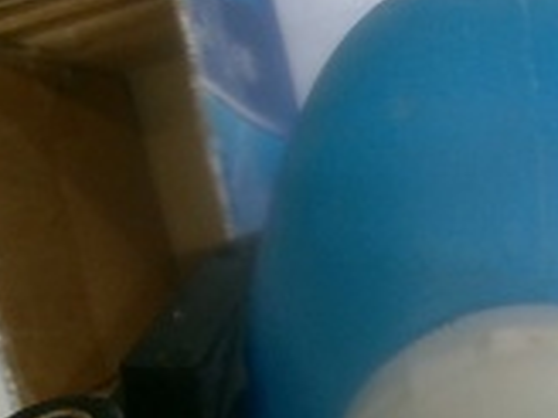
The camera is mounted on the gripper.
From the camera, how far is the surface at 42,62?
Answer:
36.5 cm
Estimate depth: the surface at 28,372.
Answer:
30.2 cm
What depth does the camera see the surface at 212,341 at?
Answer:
8.1 cm
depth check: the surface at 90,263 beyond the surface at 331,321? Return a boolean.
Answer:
true
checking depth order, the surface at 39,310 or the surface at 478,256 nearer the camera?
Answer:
the surface at 478,256
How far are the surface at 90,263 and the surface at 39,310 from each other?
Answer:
4.7 cm
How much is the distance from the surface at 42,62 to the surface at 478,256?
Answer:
32.8 cm
